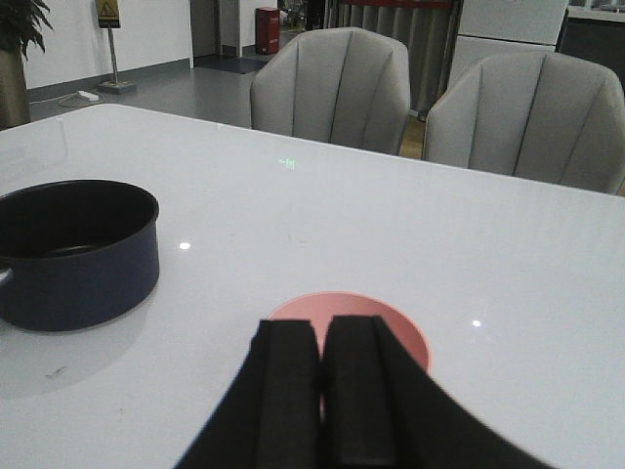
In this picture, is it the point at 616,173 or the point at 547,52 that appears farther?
the point at 547,52

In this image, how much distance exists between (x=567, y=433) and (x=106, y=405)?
1.191 feet

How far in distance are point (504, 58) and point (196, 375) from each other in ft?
3.846

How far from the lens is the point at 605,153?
1.118 m

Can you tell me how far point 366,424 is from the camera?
0.082m

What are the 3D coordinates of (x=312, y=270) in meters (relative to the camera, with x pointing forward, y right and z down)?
(0.567, 0.004, 0.056)

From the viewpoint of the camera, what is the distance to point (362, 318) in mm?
113

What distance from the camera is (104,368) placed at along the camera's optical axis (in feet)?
1.355

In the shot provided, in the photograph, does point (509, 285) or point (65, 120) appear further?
point (65, 120)

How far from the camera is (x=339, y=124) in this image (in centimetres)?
145.9

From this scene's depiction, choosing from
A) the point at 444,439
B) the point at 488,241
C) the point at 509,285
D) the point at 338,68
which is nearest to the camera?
the point at 444,439

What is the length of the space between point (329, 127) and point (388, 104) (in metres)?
0.224

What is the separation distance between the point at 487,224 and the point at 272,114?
892 millimetres

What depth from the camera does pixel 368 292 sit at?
0.533m

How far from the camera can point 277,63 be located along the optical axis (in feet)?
4.625

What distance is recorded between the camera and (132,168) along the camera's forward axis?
81.2 centimetres

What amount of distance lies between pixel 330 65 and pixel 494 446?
1.451 meters

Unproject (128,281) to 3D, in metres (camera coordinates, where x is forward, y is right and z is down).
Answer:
(0.460, -0.173, 0.056)

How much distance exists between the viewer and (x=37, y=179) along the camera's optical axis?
754 millimetres

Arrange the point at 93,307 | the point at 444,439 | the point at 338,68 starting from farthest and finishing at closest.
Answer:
the point at 338,68 → the point at 93,307 → the point at 444,439

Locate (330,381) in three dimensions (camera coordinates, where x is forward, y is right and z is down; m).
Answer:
(0.095, 0.004, 0.031)

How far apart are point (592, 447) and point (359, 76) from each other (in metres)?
1.189
